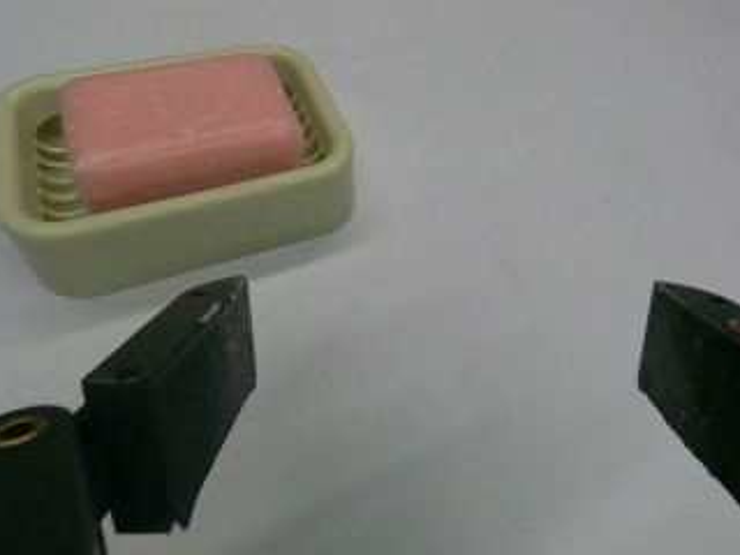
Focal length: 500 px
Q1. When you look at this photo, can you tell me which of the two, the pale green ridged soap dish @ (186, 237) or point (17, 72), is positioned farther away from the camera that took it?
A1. point (17, 72)

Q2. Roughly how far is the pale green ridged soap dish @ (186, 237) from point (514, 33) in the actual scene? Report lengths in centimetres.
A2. 24.0 cm

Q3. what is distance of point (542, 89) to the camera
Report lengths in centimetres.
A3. 27.6 cm

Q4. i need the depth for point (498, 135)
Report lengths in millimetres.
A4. 251 mm

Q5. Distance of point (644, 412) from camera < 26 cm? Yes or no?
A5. yes

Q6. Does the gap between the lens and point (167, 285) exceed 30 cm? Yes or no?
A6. no

